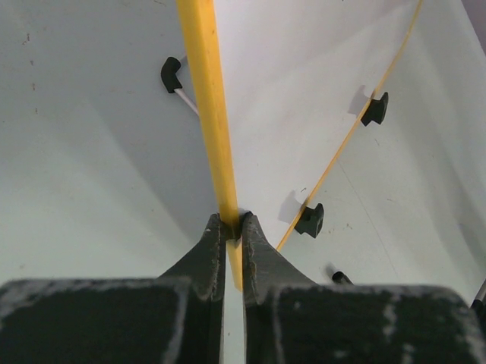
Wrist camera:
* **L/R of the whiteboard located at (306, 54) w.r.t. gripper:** Right
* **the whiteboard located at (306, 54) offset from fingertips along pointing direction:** 5.1 cm
